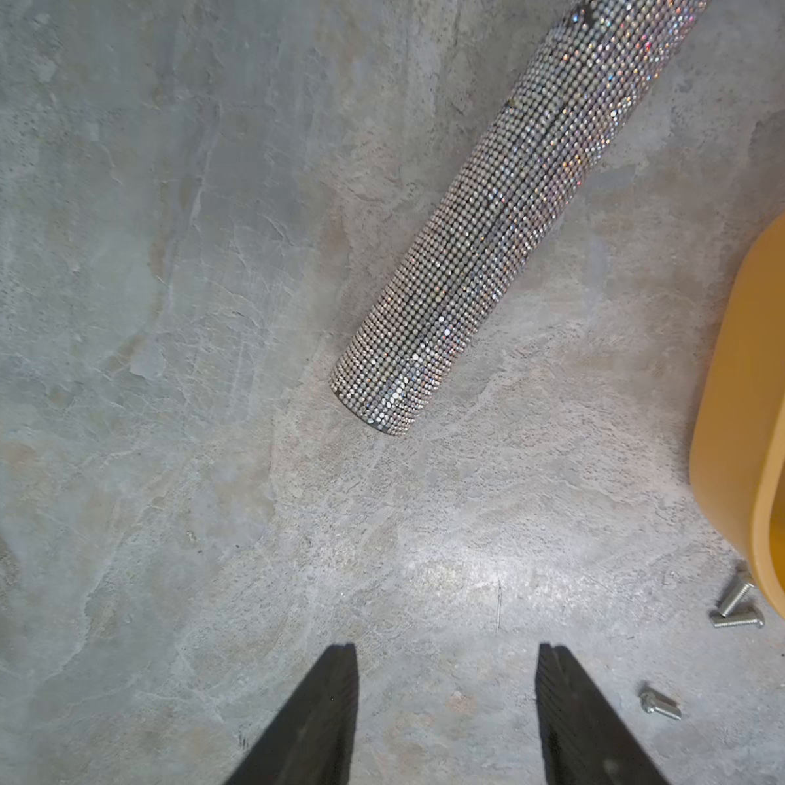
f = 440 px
how much distance between gripper fingers and the glittery tube at (599, 58)
(Unit: inches) Reply in plain English.
It's 6.5 in.
